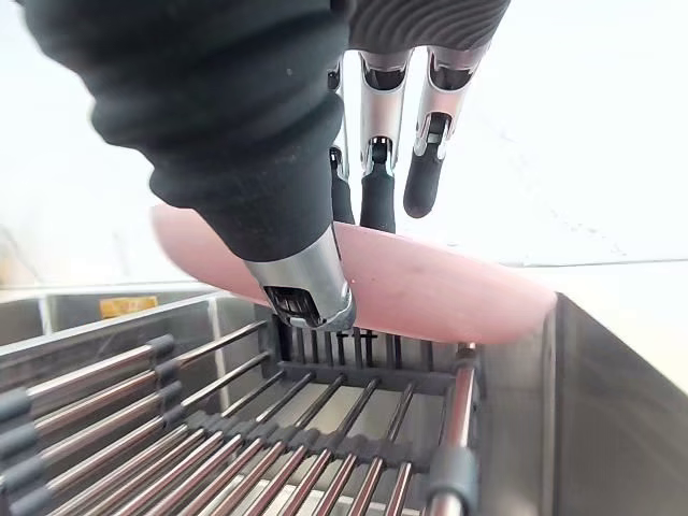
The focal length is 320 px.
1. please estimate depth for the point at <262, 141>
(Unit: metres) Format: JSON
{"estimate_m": 0.049}
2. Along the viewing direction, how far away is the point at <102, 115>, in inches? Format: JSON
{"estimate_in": 1.8}
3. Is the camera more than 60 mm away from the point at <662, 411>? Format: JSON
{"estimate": true}
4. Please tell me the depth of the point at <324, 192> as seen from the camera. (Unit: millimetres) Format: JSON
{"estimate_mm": 66}
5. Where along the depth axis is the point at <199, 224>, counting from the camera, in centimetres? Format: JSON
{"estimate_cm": 11.9}
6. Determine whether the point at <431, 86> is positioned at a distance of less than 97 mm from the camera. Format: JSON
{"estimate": false}
